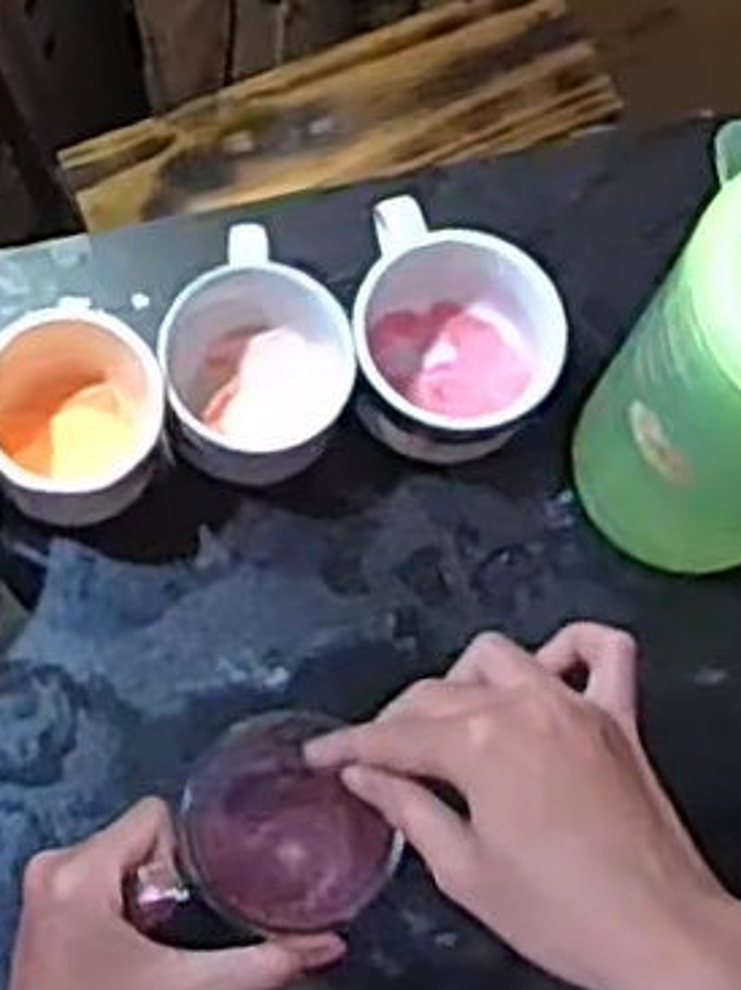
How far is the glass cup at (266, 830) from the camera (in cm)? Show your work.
Endpoints: (138, 868), (399, 868)
Actual span ≈ 9.9 cm
Span in the image = 399 - 138 = 261 px
Focal length ≈ 1680 px
Depth = focal length × actual span / span in the image = 1680 × 9.9 / 261 = 63.7 cm
